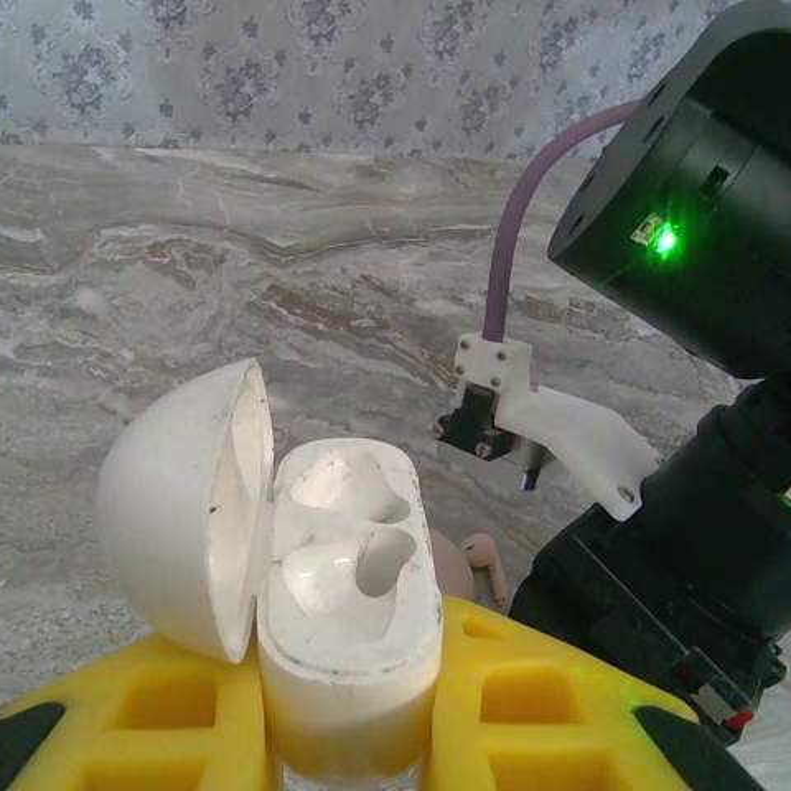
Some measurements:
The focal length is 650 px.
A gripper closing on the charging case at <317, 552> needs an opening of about 4.4 cm.
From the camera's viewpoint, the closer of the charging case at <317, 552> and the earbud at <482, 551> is the charging case.
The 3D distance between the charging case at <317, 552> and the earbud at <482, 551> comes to 23.7 cm.
